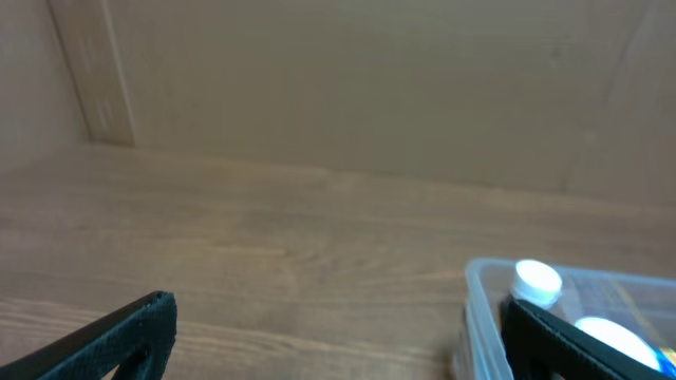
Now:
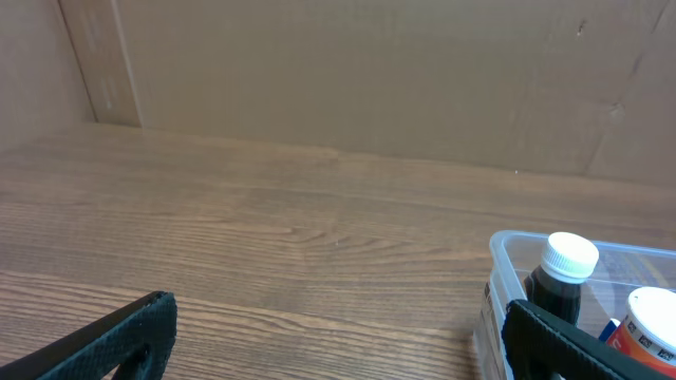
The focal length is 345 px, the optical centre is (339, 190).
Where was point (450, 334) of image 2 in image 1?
[433, 353]
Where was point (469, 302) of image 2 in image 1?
[451, 322]
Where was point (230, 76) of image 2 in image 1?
[224, 99]
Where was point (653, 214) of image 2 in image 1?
[625, 230]
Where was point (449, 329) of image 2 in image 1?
[432, 349]
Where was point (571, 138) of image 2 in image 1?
[550, 157]
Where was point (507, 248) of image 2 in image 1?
[480, 276]
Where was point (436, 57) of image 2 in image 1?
[421, 82]
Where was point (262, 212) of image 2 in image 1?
[256, 235]
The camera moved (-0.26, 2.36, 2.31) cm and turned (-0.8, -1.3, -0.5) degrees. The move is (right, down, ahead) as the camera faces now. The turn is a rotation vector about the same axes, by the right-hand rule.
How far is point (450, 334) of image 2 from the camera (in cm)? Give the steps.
Same point in image 1: (433, 353)
Lens distortion: small
Without the rotation = (433, 353) rotated by (0.8, 1.3, 0.5) degrees = (439, 349)
Disparity in y = 349 - 334 = 15 px
Pixels from centre = 349 - 190 = 159 px
Depth = (focal length × move down - pixels from centre × move ahead) / disparity = (345 × 2.36 - 159 × 2.31) / 15 = (814.2 - 367.29) / 15 = 446.91 / 15 = 29.8 cm
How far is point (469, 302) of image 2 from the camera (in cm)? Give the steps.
Same point in image 1: (451, 322)
Lens distortion: small
Without the rotation = (451, 322) rotated by (0.8, 1.3, 0.5) degrees = (458, 318)
Disparity in y = 318 - 302 = 16 px
Pixels from centre = 318 - 190 = 128 px
Depth = (focal length × move down - pixels from centre × move ahead) / disparity = (345 × 2.36 - 128 × 2.31) / 16 = (814.2 - 295.68) / 16 = 518.52 / 16 = 32.4 cm
